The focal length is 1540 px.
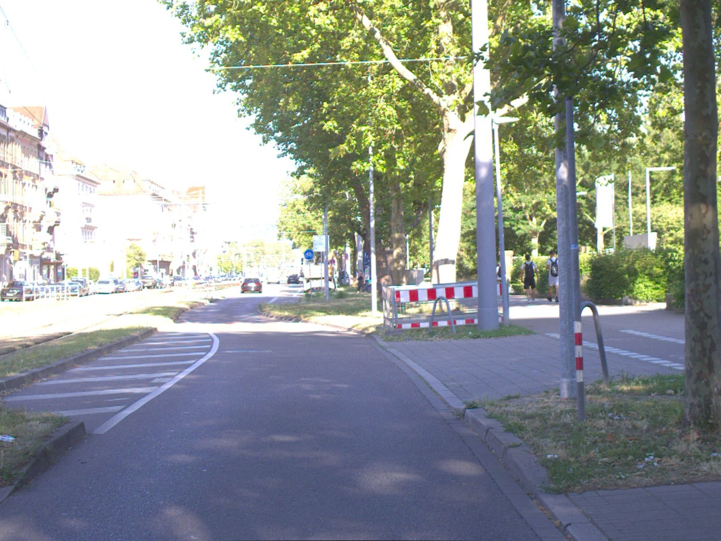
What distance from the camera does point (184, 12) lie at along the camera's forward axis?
3771 centimetres

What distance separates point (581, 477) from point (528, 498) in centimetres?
44

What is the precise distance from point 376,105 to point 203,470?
32.8 metres

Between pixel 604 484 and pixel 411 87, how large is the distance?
33003mm

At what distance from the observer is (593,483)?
31.8ft

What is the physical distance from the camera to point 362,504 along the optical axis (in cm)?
937

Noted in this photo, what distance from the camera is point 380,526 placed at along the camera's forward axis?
862cm

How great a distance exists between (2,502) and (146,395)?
26.6ft

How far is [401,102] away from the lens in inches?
1707

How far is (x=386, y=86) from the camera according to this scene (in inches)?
1755

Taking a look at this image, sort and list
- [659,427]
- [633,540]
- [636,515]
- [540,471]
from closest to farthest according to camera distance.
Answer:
[633,540], [636,515], [540,471], [659,427]

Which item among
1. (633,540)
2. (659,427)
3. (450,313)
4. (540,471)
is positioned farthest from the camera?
(450,313)

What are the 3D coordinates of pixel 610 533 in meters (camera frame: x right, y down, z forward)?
(1.35, 1.41, 8.37)

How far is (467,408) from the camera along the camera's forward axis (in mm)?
15706

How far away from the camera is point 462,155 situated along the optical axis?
133 ft

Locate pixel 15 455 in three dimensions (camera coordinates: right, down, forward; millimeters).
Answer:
(-2307, 1228, 10292)

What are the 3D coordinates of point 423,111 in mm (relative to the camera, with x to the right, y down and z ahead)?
(1781, -4468, 43689)

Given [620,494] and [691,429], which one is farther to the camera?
[691,429]

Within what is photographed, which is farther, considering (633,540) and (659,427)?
(659,427)

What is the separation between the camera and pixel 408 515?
9024 mm

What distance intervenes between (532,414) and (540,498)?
4.22 m

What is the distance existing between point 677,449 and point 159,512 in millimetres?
3893
